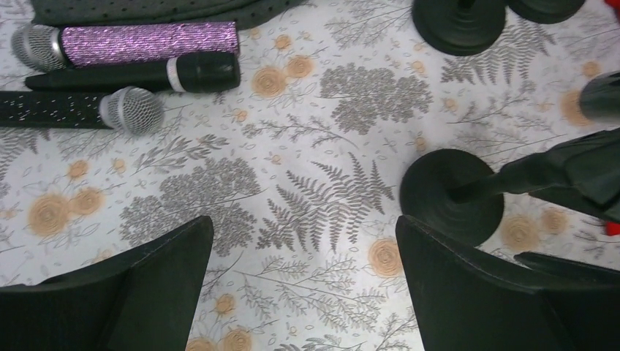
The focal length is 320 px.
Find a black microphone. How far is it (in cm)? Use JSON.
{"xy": [201, 72], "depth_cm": 32.8}
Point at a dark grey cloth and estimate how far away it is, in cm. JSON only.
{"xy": [132, 16], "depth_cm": 35.6}
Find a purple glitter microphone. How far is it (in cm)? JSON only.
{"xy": [50, 49], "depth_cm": 32.9}
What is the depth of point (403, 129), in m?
0.359
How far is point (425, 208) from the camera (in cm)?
32.2
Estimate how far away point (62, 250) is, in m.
0.327
